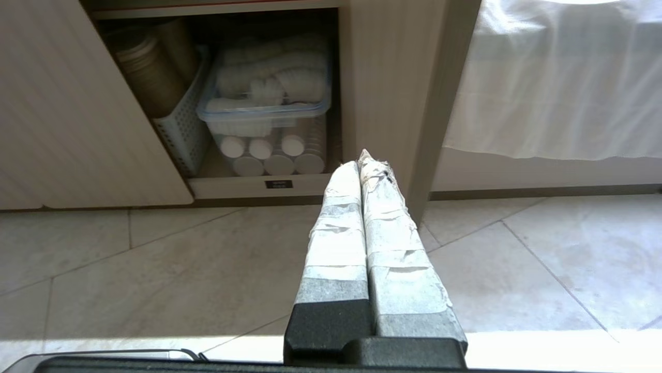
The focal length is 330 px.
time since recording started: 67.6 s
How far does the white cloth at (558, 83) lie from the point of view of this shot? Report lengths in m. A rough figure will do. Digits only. 0.61
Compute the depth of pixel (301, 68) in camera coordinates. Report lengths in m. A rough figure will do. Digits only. 0.84
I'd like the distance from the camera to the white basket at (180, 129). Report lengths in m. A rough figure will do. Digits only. 0.80
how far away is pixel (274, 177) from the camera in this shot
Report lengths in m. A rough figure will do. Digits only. 0.85
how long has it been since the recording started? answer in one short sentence it's been 67.6 seconds since the recording started.
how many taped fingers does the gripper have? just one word two
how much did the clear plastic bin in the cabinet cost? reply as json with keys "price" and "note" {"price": null, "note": "can't tell the price from a photo"}
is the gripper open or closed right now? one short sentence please the gripper looks closed, with its two taped fingers side by side.
